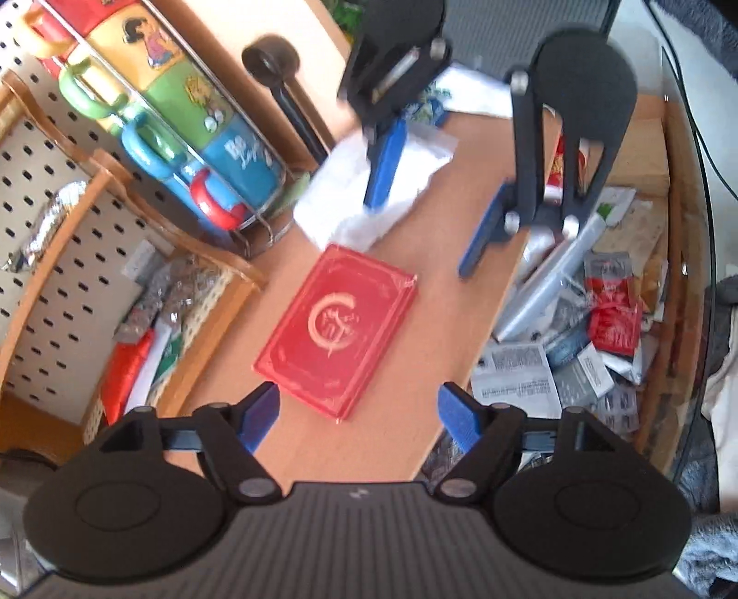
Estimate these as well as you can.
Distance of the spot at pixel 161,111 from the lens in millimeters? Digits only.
196
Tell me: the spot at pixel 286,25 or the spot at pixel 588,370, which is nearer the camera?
spot at pixel 286,25
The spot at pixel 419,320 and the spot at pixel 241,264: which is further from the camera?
spot at pixel 241,264
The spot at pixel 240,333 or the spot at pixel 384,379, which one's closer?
spot at pixel 384,379
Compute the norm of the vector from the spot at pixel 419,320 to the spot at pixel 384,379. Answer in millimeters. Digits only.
40
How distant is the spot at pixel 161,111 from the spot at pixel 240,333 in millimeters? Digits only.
191
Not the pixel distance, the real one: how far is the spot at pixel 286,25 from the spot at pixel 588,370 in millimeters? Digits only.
401
